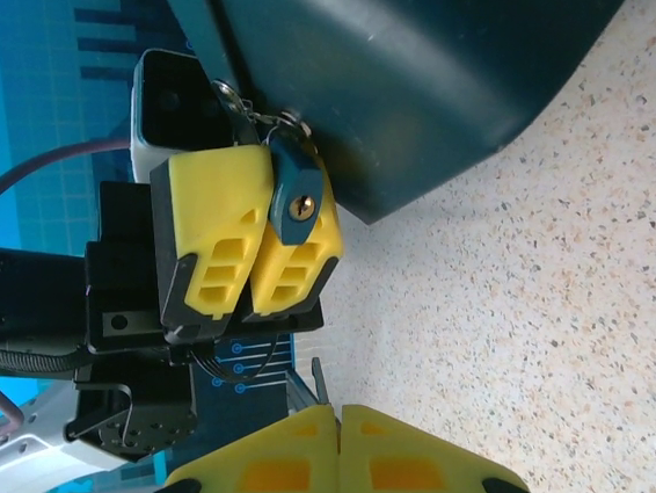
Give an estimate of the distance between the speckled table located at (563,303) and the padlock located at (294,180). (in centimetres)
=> Roughly 15 centimetres in a straight line.
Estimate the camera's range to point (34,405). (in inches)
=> Its depth is about 12 inches.
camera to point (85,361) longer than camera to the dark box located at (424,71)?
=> Yes.
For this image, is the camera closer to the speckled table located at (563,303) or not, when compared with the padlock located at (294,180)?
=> No.
